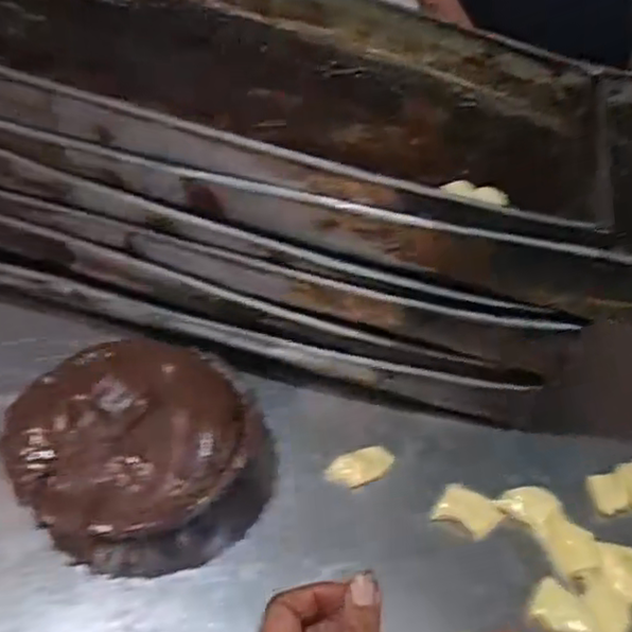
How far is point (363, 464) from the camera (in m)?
0.60
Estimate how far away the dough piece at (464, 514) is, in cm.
59.1
